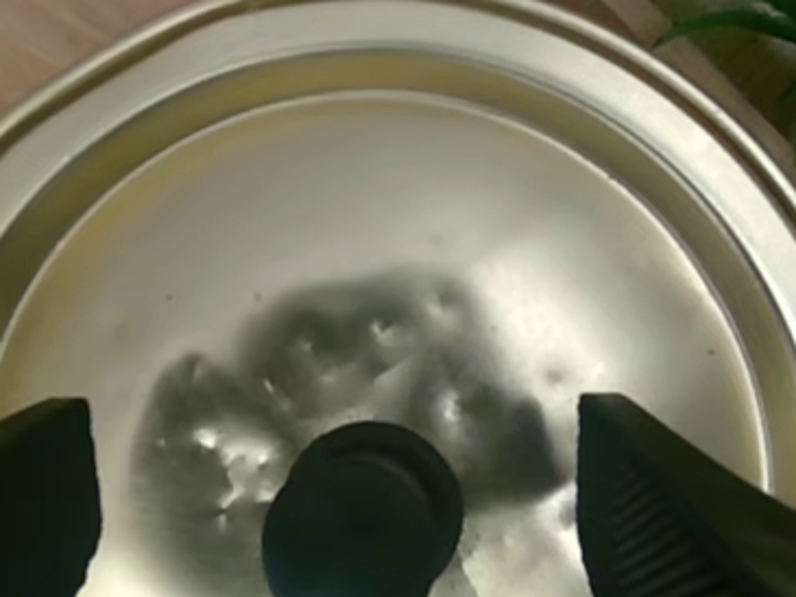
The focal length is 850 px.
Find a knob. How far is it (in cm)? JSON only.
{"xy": [363, 530], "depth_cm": 10.8}
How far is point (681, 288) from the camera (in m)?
0.141
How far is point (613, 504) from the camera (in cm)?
10.1
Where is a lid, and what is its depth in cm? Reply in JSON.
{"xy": [367, 223], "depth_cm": 14.0}
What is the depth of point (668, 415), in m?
0.138
